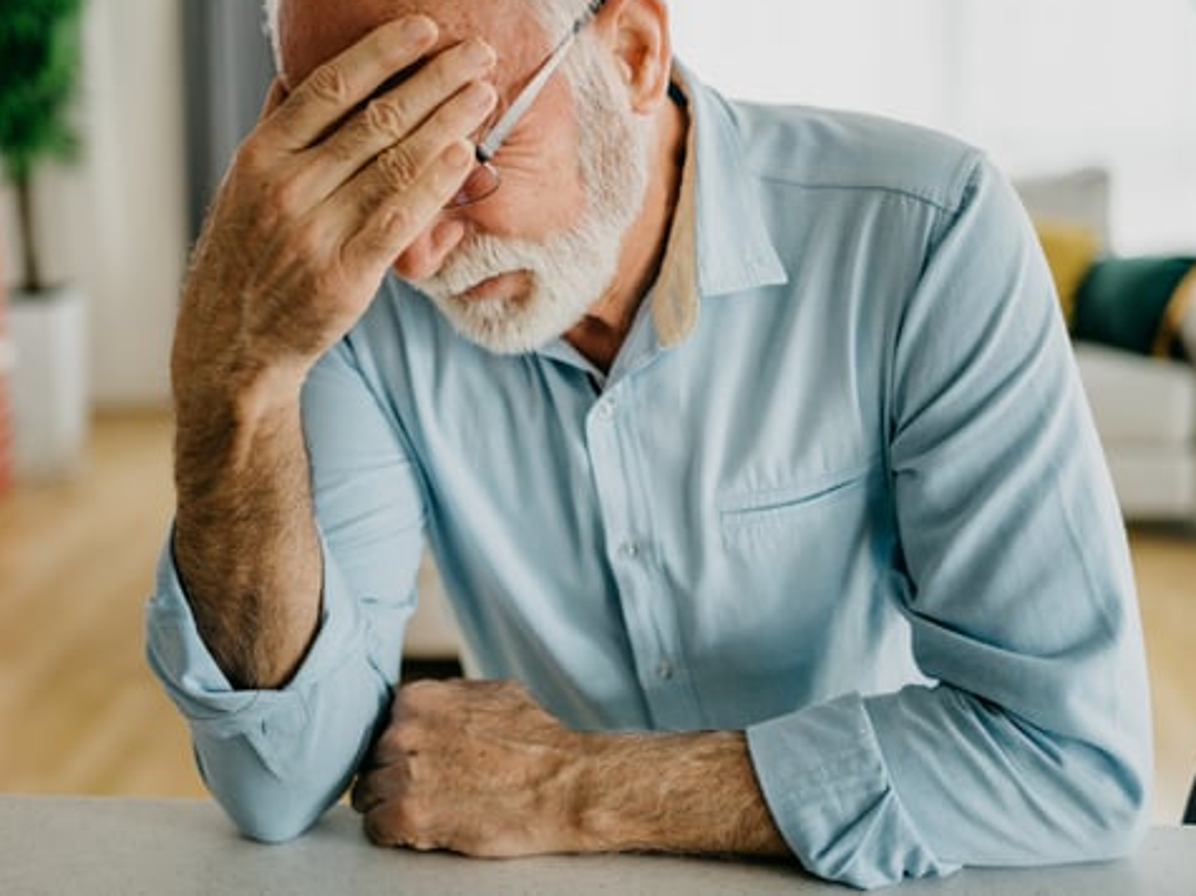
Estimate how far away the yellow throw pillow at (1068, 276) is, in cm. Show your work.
Edges: (1035, 218), (1069, 325)
Physical size ≈ 31.1 cm
Size in the image = √((1069 - 1035)² + (325 - 218)²) = 112 px
Focal length ≈ 1610 px
Distance = focal length × physical size / size in the image = 1610 × 31.1 / 112 = 447.1 cm
